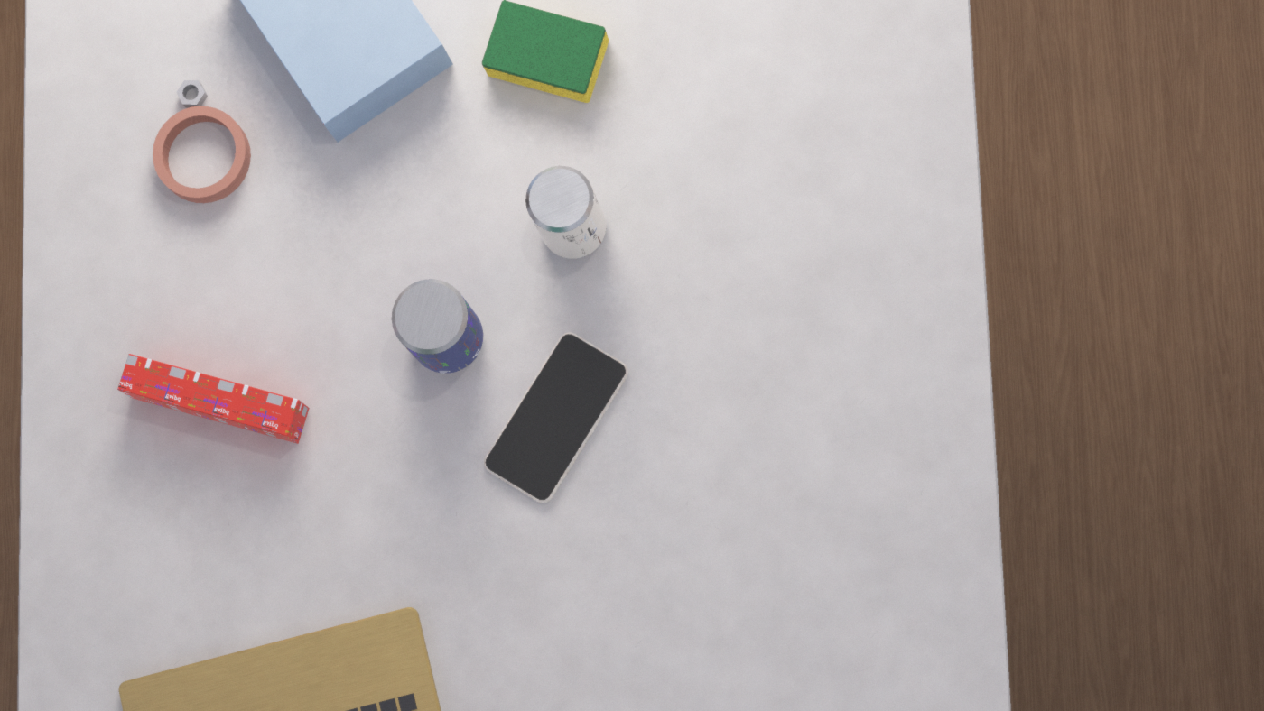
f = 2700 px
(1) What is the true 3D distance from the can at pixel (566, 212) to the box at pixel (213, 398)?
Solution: The estimated distance from the box at pixel (213, 398) to the can at pixel (566, 212) is 40 cm.
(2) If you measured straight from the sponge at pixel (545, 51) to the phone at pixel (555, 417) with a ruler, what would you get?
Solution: A string stretched from the sponge at pixel (545, 51) to the phone at pixel (555, 417) would measure 37 cm.
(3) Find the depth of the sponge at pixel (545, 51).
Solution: The sponge at pixel (545, 51) appears at a camera distance of 270 cm.
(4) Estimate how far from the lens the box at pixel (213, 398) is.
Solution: In this image, the depth of the box at pixel (213, 398) is roughly 265 cm.
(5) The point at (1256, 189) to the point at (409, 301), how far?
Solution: The Euclidean distance from the point at (1256, 189) to the point at (409, 301) measures 139 cm.
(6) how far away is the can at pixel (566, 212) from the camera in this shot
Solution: Looking through the camera, the can at pixel (566, 212) is about 258 cm away.
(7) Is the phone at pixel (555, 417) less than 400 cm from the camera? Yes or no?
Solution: Yes.
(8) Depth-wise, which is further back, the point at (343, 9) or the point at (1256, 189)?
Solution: When the point at (343, 9) and the point at (1256, 189) are compared by camera distance, the farther is the point at (1256, 189).
